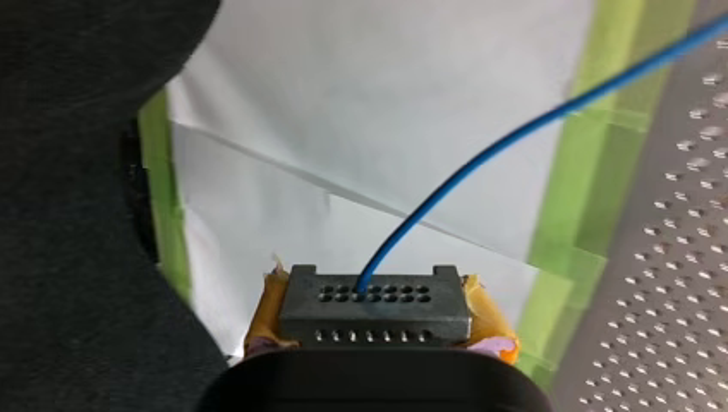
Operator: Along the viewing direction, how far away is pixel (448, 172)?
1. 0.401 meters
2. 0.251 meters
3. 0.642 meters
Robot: 1
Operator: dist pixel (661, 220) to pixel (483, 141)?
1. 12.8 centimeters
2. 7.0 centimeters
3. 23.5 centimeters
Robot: 1
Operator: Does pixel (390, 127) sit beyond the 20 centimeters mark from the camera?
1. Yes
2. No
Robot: 1
